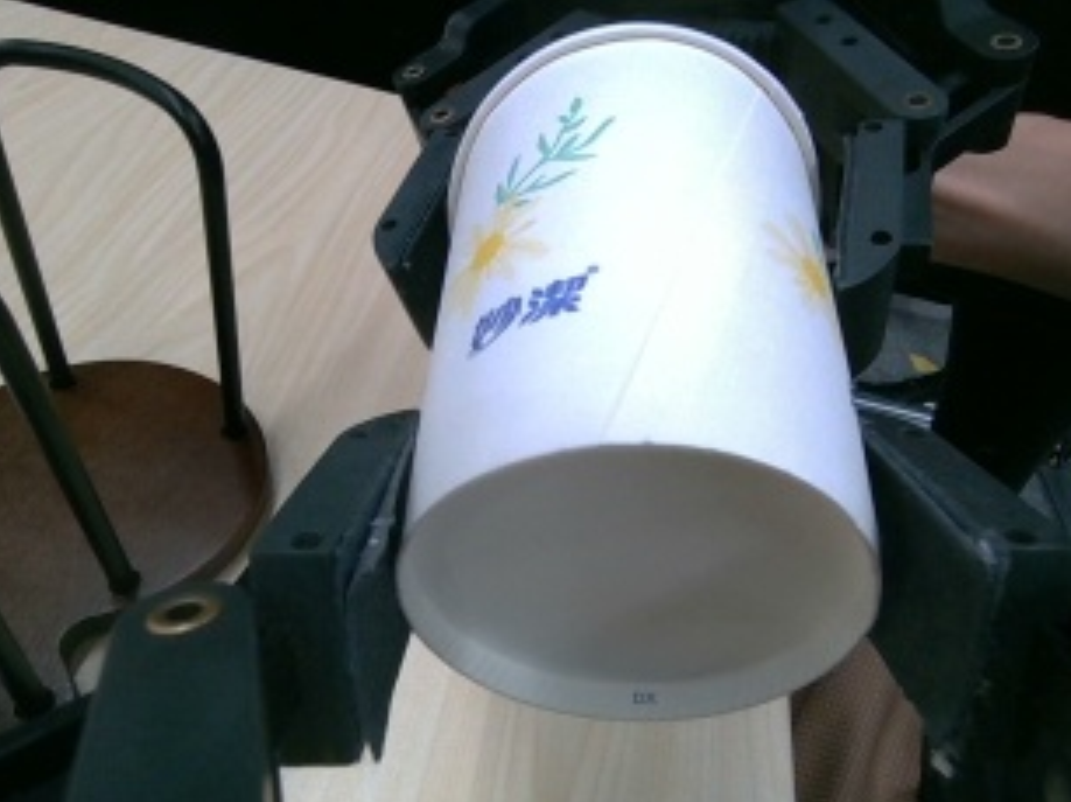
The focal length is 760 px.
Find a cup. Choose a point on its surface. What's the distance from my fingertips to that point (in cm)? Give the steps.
Where the fingertips would meet: pixel (622, 467), depth ≈ 11.4 cm
Cup: pixel (642, 579), depth ≈ 7.4 cm
Forward = object depth - fingertip depth = 7.4 - 11.4 = -4.0 cm
Right of the fingertips ≈ -0.1 cm
Down from the fingertips ≈ 0.8 cm
Total distance = √(forward² + right² + down²) = √((-4.0)² + (-0.1)² + 0.8²) = 4.1 cm
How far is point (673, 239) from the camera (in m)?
0.076
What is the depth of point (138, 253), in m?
0.340
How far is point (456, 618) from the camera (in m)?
0.080
